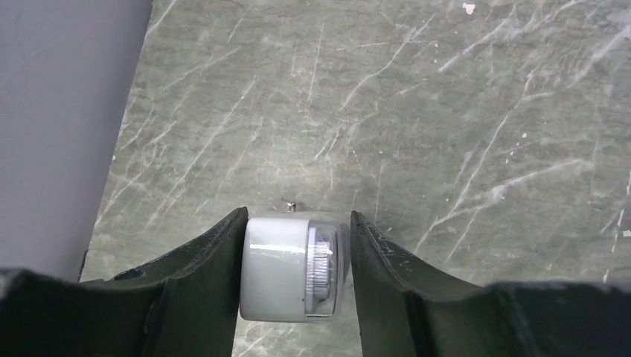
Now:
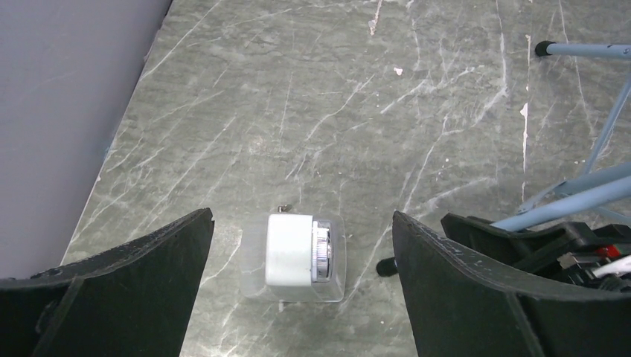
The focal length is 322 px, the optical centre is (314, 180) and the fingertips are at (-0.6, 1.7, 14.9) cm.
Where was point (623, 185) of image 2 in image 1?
out of view
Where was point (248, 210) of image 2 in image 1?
[271, 196]
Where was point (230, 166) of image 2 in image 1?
[250, 144]
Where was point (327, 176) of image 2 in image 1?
[364, 156]
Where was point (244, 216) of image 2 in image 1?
[267, 202]
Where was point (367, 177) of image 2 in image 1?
[415, 157]
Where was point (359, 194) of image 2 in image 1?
[403, 179]
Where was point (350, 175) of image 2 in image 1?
[394, 155]
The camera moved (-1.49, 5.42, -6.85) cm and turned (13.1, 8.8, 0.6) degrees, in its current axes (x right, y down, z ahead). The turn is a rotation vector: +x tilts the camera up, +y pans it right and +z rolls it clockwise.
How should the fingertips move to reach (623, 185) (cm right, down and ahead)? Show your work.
In image 1: out of view, so can't triangulate
Depth by eye ≈ 22.0 cm
Right of the camera ≈ 21.4 cm
Down from the camera ≈ 0.3 cm
Offset = (right, down, depth) - fingertips = (21.4, 0.3, 22.0) - (-0.6, 1.7, 14.9) = (22.0, -1.4, 7.1) cm
Is that point where the fingertips would close? no
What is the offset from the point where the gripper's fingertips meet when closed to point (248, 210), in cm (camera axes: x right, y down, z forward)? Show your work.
In image 1: (271, 196)
Lens distortion: small
With the camera's turn undone = (271, 196) rotated by (-13.1, -8.8, -0.6) degrees = (217, 275)
Disparity in y = 275 - 210 = 65 px
Pixels from centre = 275 - 180 = 95 px
Depth = (focal length * move down - pixels from centre * move ahead) / disparity = (322 * 5.42 - 95 * (-6.85)) / 65 = (1745.24 - (-650.75)) / 65 = 2395.99 / 65 = 36.9 cm
Right of the camera = (x - centre x) * depth / focal length = (248 - 314) * 36.9 / 322 = -7.6 cm
Down from the camera = (y - centre y) * depth / focal length = (210 - 180) * 36.9 / 322 = 3.4 cm
Offset = (right, down, depth) - fingertips = (-7.6, 3.4, 36.9) - (-0.6, 1.7, 14.9) = (-7.0, 1.7, 22.0) cm
Is that point where the fingertips would close? no
